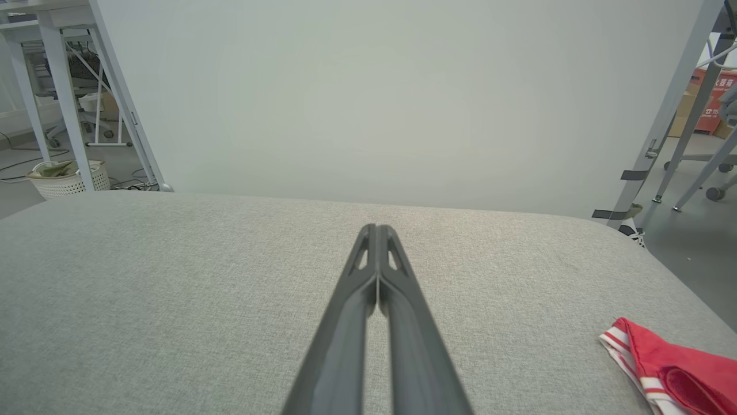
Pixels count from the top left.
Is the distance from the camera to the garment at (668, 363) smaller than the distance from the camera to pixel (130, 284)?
yep

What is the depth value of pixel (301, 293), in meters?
0.294 m from the camera.

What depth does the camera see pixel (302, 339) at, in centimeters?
The camera is 24.9 cm from pixel (302, 339).

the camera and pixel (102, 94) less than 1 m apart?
nope

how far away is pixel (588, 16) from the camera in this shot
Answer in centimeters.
Maybe 44.0 cm.

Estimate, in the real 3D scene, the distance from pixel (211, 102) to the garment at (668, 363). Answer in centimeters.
Just about 85.6 cm.

